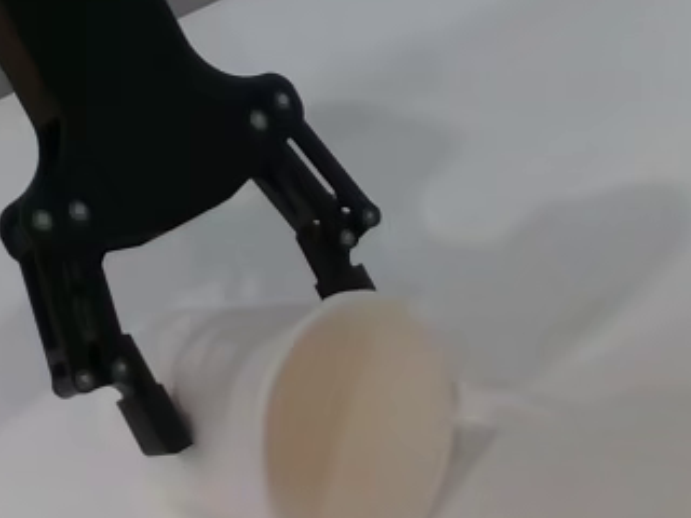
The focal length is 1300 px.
| deeper object, the spot at pixel (605, 229) vs the spot at pixel (502, 31) | The spot at pixel (502, 31) |
| farther object (the spot at pixel (337, 78) | the spot at pixel (575, 137)) | The spot at pixel (337, 78) |
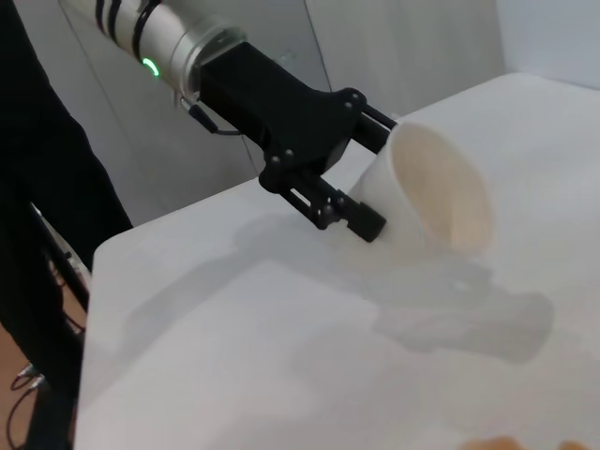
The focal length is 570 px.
| deeper object, the spot at pixel (177, 180) vs the spot at pixel (427, 98) | The spot at pixel (177, 180) |
| farther object (the spot at pixel (462, 302) | the spot at pixel (281, 37)) | The spot at pixel (281, 37) |
